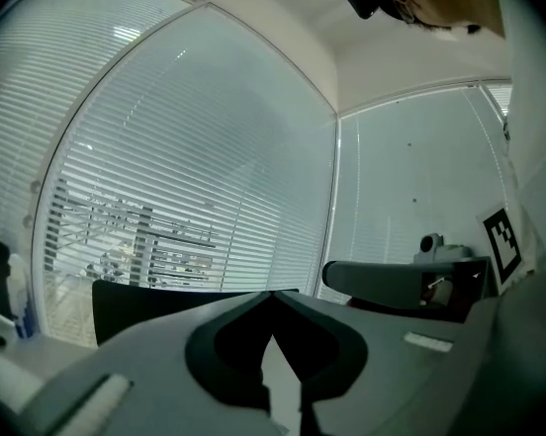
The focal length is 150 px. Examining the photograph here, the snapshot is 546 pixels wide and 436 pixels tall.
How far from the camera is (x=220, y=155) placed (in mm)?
455

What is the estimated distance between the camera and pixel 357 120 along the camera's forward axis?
0.912 meters

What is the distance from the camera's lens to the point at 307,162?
2.482 feet

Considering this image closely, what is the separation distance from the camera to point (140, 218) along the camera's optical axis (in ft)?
1.026

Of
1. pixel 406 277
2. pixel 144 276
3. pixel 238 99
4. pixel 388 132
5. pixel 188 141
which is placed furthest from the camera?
pixel 388 132

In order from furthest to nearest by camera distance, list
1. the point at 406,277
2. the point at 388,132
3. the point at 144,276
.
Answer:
the point at 388,132 → the point at 144,276 → the point at 406,277

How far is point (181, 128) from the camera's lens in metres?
0.368

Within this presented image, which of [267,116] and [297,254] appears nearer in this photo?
[267,116]

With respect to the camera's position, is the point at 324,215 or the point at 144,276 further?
the point at 324,215

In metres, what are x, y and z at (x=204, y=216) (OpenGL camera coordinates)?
(-0.208, 0.006, -0.428)

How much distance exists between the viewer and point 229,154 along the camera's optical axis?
0.478 metres

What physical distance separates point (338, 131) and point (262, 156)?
0.811 m

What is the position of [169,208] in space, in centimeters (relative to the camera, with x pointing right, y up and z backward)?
(-28.4, 2.8, -36.2)

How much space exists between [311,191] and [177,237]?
653 mm

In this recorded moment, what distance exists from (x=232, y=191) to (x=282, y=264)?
0.383 metres

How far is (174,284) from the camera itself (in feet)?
1.169

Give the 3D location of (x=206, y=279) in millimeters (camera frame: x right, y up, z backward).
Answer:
(-209, -192, -423)

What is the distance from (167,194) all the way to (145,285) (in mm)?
255

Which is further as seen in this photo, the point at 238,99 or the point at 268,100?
the point at 268,100

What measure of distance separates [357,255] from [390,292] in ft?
2.612

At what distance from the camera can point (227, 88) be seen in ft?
1.475

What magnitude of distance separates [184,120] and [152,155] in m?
0.149

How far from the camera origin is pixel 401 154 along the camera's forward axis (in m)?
0.659
